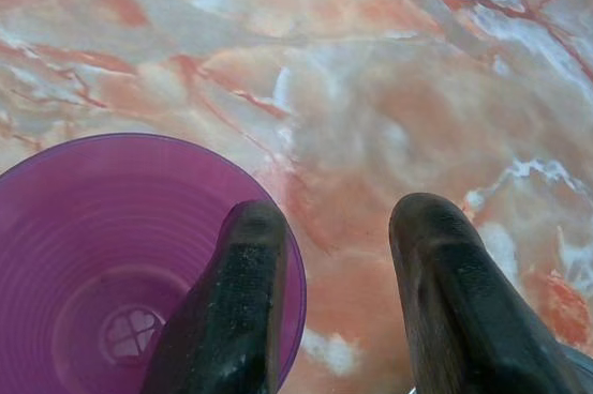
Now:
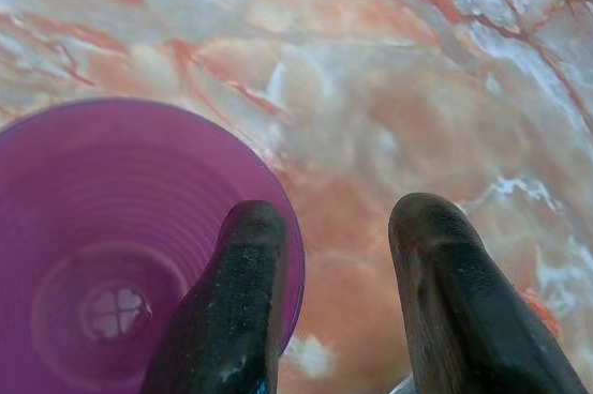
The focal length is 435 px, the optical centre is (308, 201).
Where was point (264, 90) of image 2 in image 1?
[270, 96]
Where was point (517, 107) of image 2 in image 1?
[528, 88]
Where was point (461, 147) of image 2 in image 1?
[473, 133]
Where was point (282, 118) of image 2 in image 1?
[290, 121]
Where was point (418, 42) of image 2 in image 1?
[421, 32]
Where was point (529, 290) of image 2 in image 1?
[553, 272]
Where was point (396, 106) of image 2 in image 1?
[403, 99]
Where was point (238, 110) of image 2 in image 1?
[247, 118]
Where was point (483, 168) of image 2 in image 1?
[496, 153]
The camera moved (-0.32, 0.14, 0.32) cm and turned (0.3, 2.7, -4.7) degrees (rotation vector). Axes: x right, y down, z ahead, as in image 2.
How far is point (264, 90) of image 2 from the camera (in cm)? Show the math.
Same point in image 1: (270, 96)
Lens distortion: small
Without the rotation = (270, 96) rotated by (-0.3, -2.7, 4.7) degrees = (258, 94)
Shift in x = 258 - 264 = -6 px, too small to triangulate
Estimated depth ~ 23.5 cm
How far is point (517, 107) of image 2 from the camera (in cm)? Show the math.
Same point in image 1: (528, 88)
Lens distortion: small
Without the rotation = (528, 88) rotated by (-0.3, -2.7, 4.7) degrees = (511, 110)
Shift in x = 511 - 517 = -6 px, too small to triangulate
Estimated depth ~ 35.3 cm
